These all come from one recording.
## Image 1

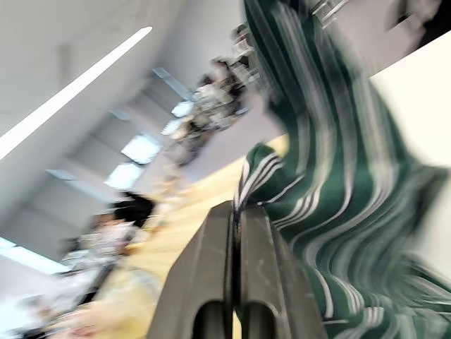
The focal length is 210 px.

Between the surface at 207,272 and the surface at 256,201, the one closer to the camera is the surface at 207,272.
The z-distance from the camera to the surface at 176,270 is 0.061 m.
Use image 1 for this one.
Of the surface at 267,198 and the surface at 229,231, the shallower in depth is the surface at 229,231.
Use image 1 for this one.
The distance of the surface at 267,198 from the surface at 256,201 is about 0.008 m.
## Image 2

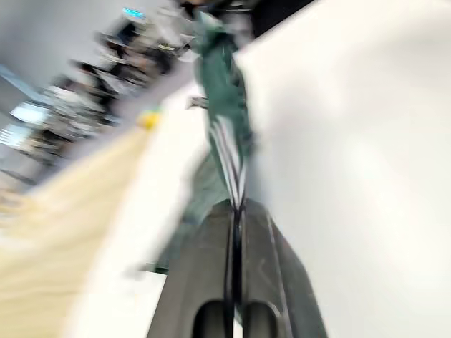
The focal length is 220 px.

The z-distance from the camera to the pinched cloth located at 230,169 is 0.098 m.
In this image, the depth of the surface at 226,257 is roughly 0.060 m.
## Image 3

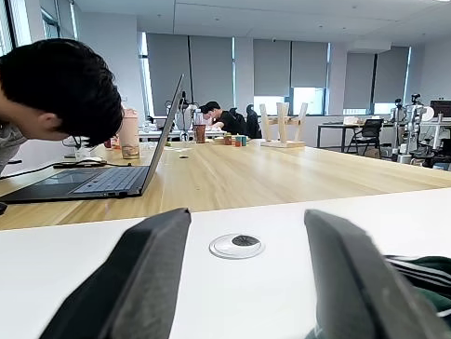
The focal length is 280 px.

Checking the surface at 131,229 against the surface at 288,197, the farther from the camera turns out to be the surface at 288,197.
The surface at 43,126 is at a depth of 0.556 m.
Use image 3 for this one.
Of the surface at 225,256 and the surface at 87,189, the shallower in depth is the surface at 225,256.
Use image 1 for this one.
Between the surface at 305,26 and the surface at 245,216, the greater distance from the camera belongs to the surface at 305,26.
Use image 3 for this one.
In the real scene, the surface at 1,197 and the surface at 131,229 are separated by 0.548 m, point to point.
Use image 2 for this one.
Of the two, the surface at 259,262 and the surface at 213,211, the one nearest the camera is the surface at 259,262.
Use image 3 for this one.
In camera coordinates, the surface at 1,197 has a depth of 0.492 m.
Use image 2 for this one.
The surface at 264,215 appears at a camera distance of 0.076 m.
